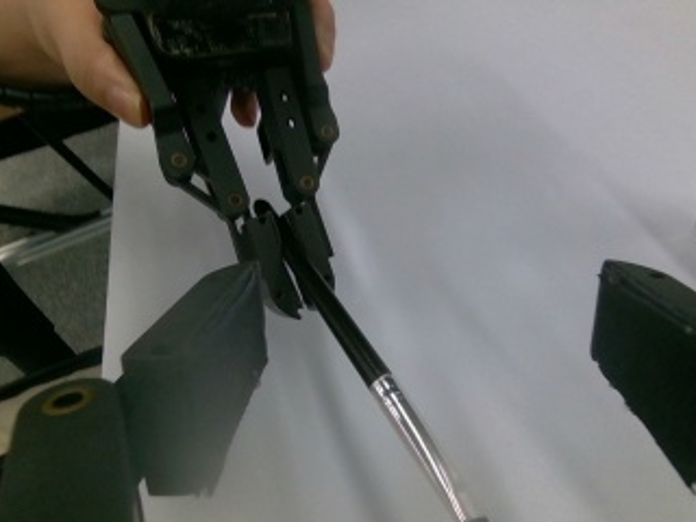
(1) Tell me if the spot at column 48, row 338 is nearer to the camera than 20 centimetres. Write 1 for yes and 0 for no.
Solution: 0
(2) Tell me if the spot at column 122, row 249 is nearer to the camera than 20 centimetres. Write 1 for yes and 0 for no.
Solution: 0
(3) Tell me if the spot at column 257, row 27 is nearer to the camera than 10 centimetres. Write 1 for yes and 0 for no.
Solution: 0
